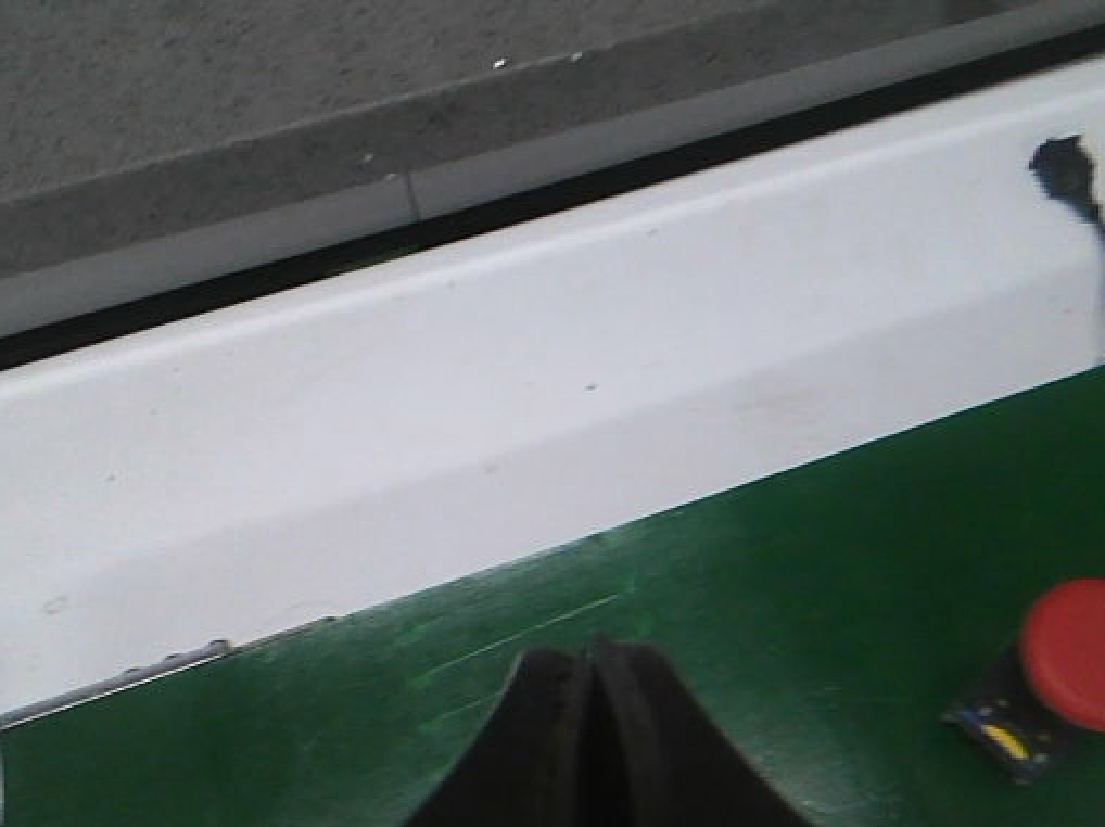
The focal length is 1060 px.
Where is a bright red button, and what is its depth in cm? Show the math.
Location: (1099, 645)
Edges: (1102, 580), (1102, 730)
Size in pixels = 730 - 580 = 150 px
Physical size ≈ 3.9 cm
Distance = focal length × physical size / size in pixels = 1060 × 3.9 / 150 = 27.6 cm
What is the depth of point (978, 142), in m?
0.499
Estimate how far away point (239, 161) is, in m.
0.404
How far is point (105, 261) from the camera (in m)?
0.437
